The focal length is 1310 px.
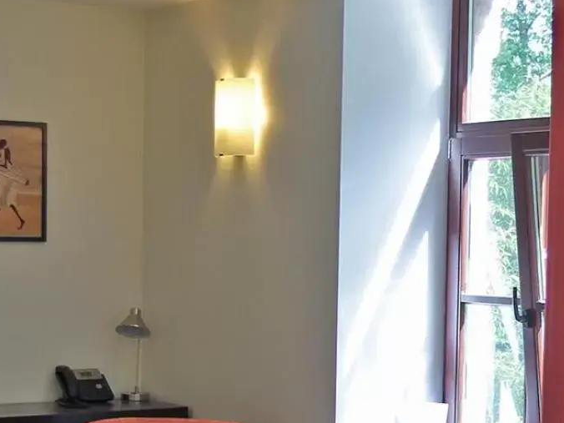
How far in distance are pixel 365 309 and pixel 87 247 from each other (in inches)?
61.8

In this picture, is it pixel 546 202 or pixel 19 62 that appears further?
pixel 19 62

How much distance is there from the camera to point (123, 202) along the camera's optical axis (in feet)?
19.2

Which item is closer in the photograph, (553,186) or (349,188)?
(553,186)

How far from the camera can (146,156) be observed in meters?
5.88

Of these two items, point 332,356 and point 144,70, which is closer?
point 332,356

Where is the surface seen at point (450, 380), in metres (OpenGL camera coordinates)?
(0.61, -0.61, -4.74)

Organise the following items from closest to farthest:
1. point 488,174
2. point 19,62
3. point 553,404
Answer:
1. point 553,404
2. point 488,174
3. point 19,62

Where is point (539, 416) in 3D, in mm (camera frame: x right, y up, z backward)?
(855, -682, -4332)

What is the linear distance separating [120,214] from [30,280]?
1.68ft

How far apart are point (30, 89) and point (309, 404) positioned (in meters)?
1.88

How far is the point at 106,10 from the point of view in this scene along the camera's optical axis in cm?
581

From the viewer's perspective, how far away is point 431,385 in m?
4.81

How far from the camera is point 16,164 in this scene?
5572 millimetres

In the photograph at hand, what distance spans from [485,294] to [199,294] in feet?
4.43

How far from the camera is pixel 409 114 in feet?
15.7

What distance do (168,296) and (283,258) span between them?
875 millimetres

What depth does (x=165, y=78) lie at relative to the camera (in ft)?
18.9

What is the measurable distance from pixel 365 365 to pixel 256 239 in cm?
74

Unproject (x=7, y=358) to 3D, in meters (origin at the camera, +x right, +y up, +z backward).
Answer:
(-1.17, -0.63, -5.54)

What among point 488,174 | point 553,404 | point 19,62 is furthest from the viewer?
point 19,62

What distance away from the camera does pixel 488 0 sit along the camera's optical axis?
471 centimetres

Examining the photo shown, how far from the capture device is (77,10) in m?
5.74
